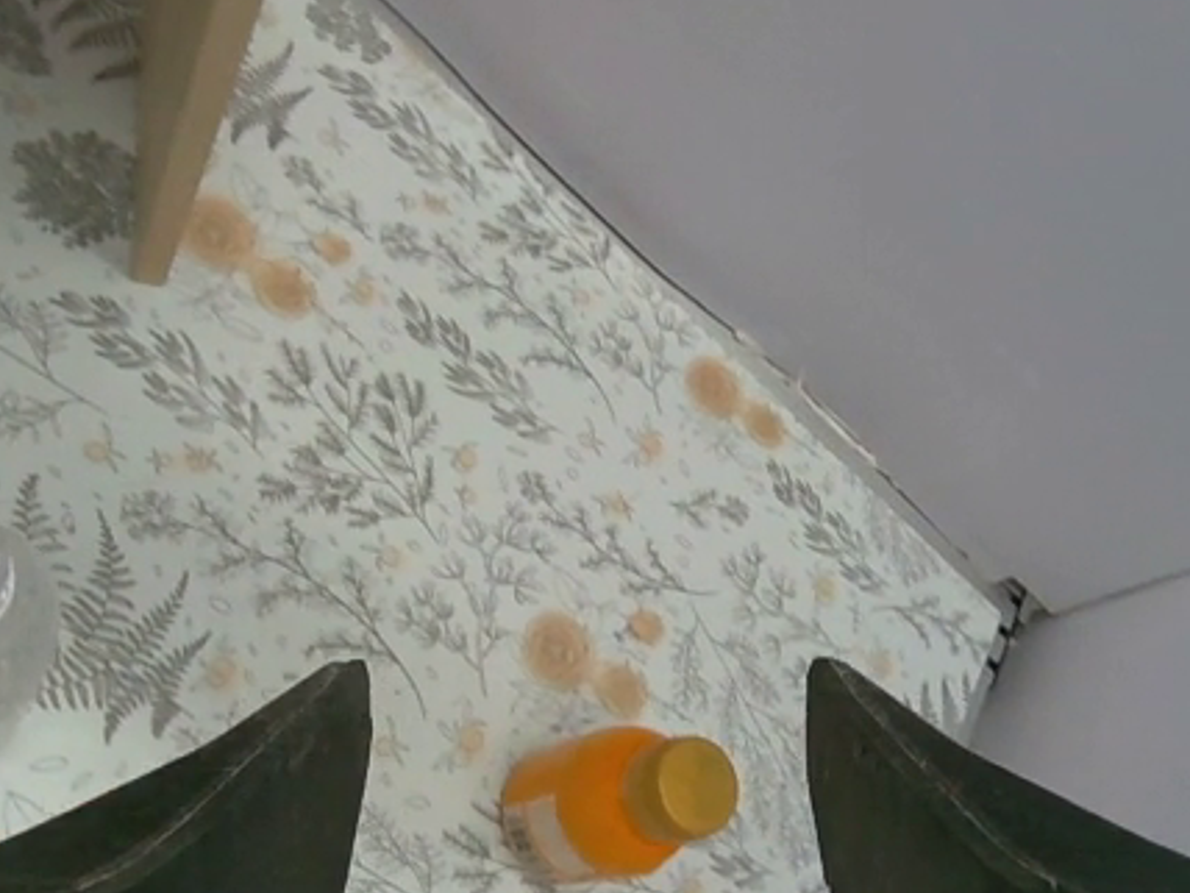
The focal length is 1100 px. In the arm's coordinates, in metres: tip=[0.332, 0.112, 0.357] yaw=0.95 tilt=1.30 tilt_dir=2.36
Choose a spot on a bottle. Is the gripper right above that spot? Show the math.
Bottle: pixel (610, 799)
Spot straight below the gripper: (164, 879)
Error right in the picture ≈ 0.153 m
Error up in the picture ≈ 0.032 m
Picture right, in the arm's axes = (cos(yaw), sin(yaw)) = (cos(0.95), sin(0.95)) = (0.582, 0.813)
Picture up, in the arm's axes = (-sin(yaw), cos(yaw)) = (-0.813, 0.582)
Move = error right × picture right + error up × picture up = 0.153 × (0.582, 0.813) + 0.032 × (-0.813, 0.582) = (0.063, 0.143) m
Goal = tip + move = (0.332, 0.112) + (0.063, 0.143) = (0.395, 0.255) m
Distance to move = √(0.063² + 0.143²) = 0.156 m
Lined up (within 0.02 m)? 0.156 ≥ 0.02, so no
